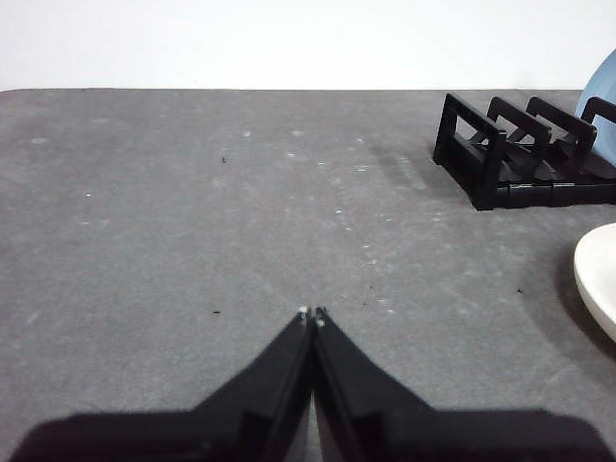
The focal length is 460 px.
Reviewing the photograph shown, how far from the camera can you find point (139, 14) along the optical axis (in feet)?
2.16

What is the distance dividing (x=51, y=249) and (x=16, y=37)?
18.42 inches

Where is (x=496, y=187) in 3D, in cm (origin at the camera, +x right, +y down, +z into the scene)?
(17.6, -4.0, 42.7)

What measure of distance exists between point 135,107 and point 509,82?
2.053ft

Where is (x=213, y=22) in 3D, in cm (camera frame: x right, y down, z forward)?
(-13.9, -30.7, 67.8)

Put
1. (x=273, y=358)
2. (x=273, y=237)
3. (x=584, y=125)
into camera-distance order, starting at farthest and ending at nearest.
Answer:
(x=584, y=125) > (x=273, y=237) > (x=273, y=358)

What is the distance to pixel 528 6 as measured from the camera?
73.5cm

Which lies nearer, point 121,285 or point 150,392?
point 150,392

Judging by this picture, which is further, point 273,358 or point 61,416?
point 61,416

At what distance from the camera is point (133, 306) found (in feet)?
0.99

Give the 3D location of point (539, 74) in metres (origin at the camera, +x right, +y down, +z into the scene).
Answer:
(0.408, -0.276, 0.809)

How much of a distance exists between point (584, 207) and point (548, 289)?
0.511 ft

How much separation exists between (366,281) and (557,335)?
129mm

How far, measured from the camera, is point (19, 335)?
0.28 meters

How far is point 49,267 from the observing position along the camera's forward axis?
0.33 meters

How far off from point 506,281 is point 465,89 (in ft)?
1.78

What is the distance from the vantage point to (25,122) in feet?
1.87

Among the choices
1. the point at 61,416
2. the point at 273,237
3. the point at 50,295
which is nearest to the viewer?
the point at 61,416

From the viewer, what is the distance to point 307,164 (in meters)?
0.50

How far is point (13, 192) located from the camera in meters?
0.42

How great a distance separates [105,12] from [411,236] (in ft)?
1.81

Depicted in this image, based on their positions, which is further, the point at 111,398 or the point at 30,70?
the point at 30,70

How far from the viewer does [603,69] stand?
1.755ft
